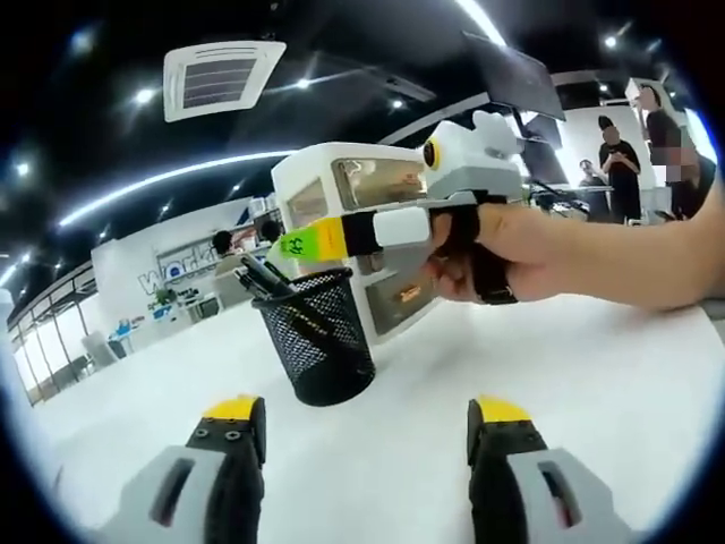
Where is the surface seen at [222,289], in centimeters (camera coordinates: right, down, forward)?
(-118.8, 2.1, 170.8)

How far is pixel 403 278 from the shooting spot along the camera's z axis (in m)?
0.29

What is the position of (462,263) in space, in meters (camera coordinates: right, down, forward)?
(0.077, -0.019, 0.184)

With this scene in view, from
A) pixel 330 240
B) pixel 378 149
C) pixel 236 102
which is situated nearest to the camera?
pixel 330 240

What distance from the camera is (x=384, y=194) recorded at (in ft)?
0.88

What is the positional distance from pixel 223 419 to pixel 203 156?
12.099ft

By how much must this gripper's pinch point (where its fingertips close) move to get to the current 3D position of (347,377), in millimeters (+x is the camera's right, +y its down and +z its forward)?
(-14, 24, 63)

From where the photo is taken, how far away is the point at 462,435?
11.5cm

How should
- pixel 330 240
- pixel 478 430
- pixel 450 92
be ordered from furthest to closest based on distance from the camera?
pixel 450 92
pixel 330 240
pixel 478 430

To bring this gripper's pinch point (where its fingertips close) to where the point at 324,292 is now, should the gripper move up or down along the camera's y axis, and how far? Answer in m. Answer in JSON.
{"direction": "up", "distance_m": 0.046}

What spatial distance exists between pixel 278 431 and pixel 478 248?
0.711 ft

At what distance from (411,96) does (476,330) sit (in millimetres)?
3972

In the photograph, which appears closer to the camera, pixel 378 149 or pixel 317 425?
pixel 317 425

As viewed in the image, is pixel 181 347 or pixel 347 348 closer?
pixel 347 348

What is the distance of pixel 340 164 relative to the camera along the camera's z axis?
23.0cm

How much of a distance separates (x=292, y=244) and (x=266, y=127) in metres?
3.44

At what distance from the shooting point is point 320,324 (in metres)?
0.17

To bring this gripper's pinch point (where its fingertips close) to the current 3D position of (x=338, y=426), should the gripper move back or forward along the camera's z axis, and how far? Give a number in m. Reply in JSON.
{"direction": "forward", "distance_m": 0.029}

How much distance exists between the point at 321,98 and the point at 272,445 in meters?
3.41

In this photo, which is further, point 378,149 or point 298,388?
point 378,149

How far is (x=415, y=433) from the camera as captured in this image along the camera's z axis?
0.13 metres

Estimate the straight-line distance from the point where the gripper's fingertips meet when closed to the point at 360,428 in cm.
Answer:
5.3

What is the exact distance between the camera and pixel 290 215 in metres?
0.33

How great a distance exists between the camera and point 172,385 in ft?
0.86

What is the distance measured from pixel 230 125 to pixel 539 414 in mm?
3379

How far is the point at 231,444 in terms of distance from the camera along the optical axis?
0.06 m

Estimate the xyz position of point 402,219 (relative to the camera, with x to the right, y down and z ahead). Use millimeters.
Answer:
(20, -39, 135)
